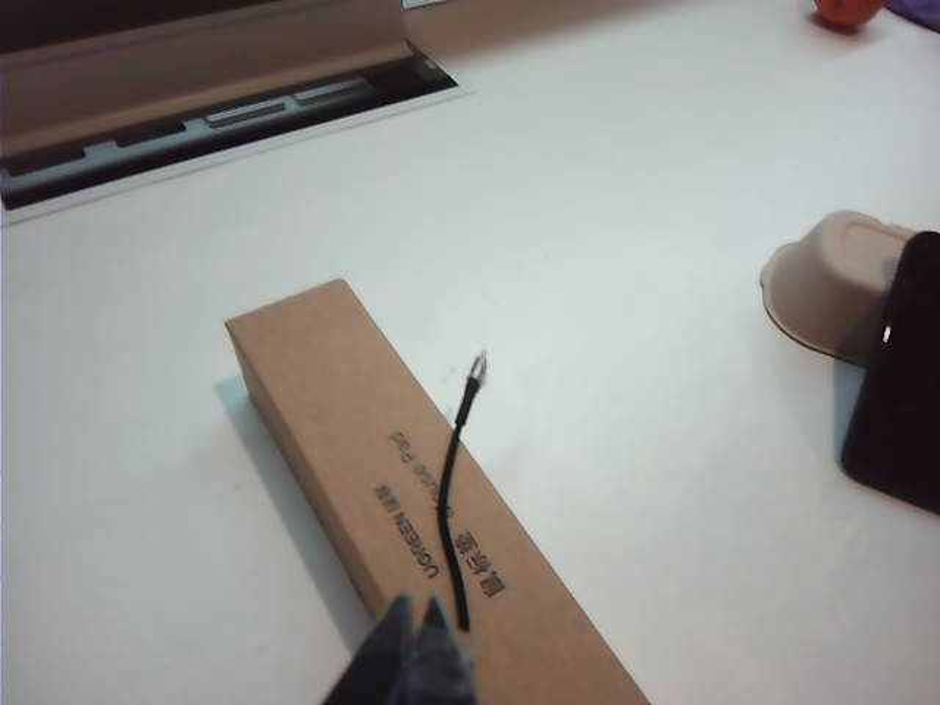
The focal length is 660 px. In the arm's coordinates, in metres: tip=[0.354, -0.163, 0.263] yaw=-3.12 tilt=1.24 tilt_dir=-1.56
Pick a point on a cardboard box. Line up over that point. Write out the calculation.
Cardboard box: pixel (419, 514)
Going straight down, the gripper lands: below the picture
Offset right in the picture: about -0.011 m
Offset up in the picture: about 0.105 m
Picture right, in the arm's axes = (cos(yaw), sin(yaw)) = (cos(-3.12), sin(-3.12)) = (-1.000, -0.022)
Picture up, in the arm's axes = (-sin(yaw), cos(yaw)) = (0.022, -1.000)
Move = offset right * picture right + offset up * picture up = -0.011 * (-1.000, -0.022) + 0.105 * (0.022, -1.000) = (0.013, -0.105) m
Target = tip + move = (0.354, -0.163) + (0.013, -0.105) = (0.367, -0.268) m
Distance to move = sqrt(0.013^2 + (-0.105)^2) = 0.106 m
Lined up before moving (within 0.02 m)? 0.106 >= 0.02, so no
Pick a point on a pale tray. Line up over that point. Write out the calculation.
Pale tray: pixel (830, 281)
Going straight down, the gripper lands: below the picture
Offset right in the picture: about 0.245 m
Offset up in the picture: about 0.305 m
Picture right, in the arm's axes = (cos(yaw), sin(yaw)) = (cos(-3.12), sin(-3.12)) = (-1.000, -0.022)
Picture up, in the arm's axes = (-sin(yaw), cos(yaw)) = (0.022, -1.000)
Move = offset right * picture right + offset up * picture up = 0.245 * (-1.000, -0.022) + 0.305 * (0.022, -1.000) = (-0.238, -0.310) m
Target = tip + move = (0.354, -0.163) + (-0.238, -0.310) = (0.116, -0.473) m
Distance to move = sqrt((-0.238)^2 + (-0.310)^2) = 0.391 m
Lined up before moving (within 0.02 m)? 0.391 >= 0.02, so no
